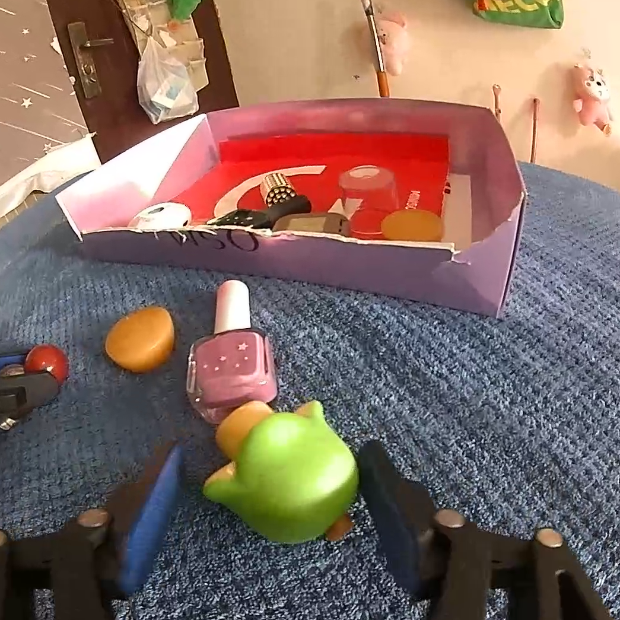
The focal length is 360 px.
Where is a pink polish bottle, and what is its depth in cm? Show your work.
Position in the image: (230, 359)
Edges: (187, 366), (265, 336)
Span in pixels = sqrt((265 - 187)**2 + (366 - 336)**2) = 84 px
Real span ~ 3.5 cm
Distance from the camera = focal length * real span / span in pixels = 360 * 3.5 / 84 = 15.0 cm
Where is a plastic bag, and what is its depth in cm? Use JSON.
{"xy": [162, 86], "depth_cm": 83.9}
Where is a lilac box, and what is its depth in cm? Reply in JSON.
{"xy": [304, 267], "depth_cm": 18.8}
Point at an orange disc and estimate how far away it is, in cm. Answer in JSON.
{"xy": [141, 338], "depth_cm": 17.1}
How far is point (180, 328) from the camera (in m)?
0.195
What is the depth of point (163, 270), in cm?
24.3
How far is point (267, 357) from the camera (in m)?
0.145
